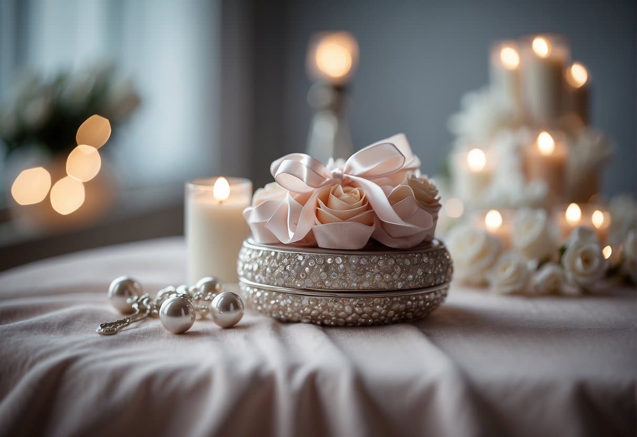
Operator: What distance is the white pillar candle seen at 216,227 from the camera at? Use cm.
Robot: About 67.1 cm.
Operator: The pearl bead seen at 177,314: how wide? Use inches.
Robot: It's about 0.9 in across.
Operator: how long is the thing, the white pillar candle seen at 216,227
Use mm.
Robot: Around 74 mm, longest side.
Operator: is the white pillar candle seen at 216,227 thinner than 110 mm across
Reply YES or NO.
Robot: YES.
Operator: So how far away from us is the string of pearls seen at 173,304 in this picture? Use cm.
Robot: 56.4 cm or so.
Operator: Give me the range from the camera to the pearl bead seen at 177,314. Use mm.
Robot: It's 563 mm away.
